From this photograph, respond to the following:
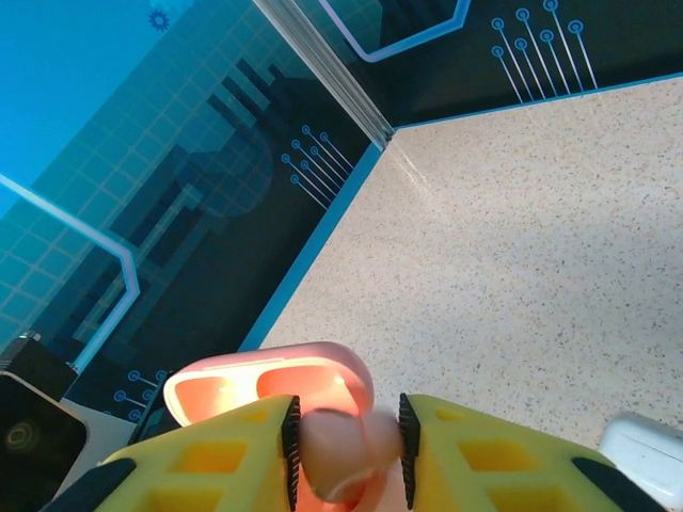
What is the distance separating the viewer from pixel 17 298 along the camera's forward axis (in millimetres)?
583

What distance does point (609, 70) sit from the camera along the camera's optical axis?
54.7 cm

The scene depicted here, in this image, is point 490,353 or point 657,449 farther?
point 490,353

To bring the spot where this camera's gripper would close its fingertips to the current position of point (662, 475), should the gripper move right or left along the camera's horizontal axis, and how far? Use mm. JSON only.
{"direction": "right", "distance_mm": 214}

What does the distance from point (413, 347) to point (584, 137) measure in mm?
341

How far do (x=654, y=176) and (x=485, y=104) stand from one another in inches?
13.50

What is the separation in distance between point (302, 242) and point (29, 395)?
2.393 feet

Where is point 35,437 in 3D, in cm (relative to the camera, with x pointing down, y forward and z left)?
(5.3, 12.3, 9.1)

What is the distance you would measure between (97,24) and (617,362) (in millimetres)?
774

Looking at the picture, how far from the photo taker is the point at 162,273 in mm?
695

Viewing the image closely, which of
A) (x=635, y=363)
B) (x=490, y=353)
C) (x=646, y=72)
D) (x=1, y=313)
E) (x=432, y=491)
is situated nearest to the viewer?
(x=432, y=491)

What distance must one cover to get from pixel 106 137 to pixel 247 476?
0.697 meters

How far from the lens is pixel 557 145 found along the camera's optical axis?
54.3cm

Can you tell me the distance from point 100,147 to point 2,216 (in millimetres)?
159

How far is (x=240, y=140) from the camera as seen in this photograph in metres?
0.749

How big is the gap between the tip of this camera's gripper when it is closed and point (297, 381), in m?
0.014

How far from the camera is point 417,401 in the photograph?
84 mm

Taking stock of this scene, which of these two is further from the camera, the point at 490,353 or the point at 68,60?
the point at 68,60

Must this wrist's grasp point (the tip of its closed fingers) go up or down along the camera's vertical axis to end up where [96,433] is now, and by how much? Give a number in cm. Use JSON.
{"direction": "down", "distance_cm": 2.6}

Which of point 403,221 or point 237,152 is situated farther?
point 237,152

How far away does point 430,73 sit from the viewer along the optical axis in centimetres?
71.6

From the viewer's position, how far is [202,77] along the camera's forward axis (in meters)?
0.697

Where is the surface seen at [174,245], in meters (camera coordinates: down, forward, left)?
(-0.024, 0.702, 0.284)

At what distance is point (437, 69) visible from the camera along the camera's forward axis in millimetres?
704

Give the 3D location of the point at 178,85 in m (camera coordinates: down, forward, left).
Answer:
(-0.285, 0.677, 0.268)

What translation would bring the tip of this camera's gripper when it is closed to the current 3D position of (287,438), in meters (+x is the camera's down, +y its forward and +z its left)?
(0.000, -0.012, 0.012)

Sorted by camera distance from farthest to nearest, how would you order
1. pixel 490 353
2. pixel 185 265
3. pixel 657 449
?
pixel 185 265, pixel 490 353, pixel 657 449
